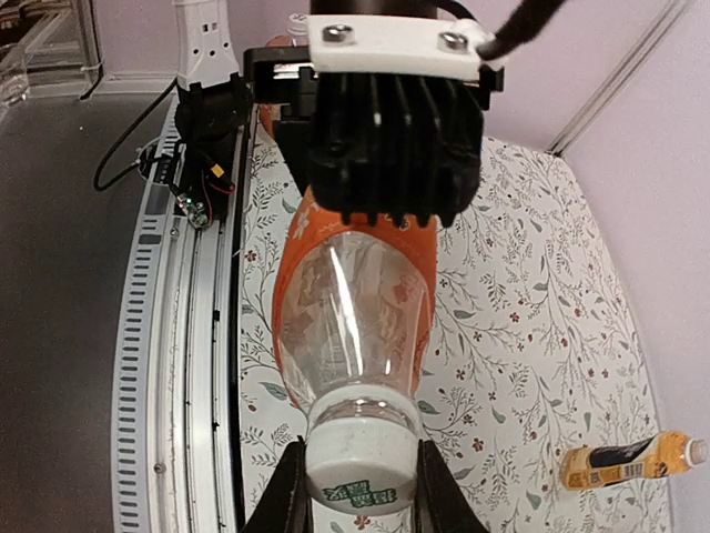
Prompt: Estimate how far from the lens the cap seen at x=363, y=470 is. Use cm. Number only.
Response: 7.6

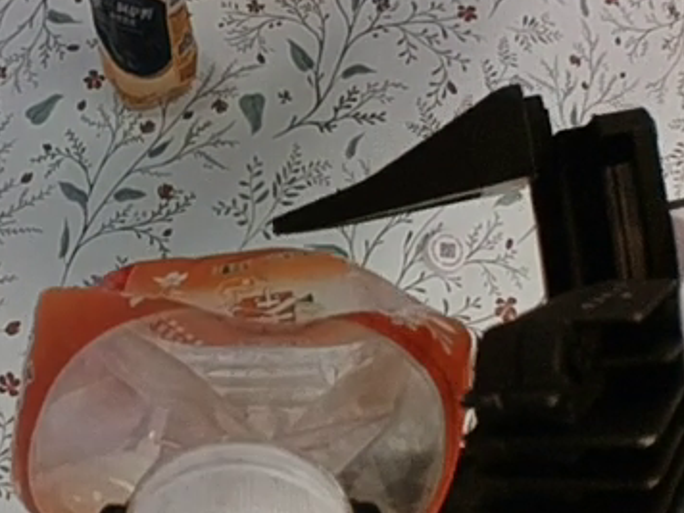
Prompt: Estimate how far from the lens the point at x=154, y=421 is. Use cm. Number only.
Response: 11.3

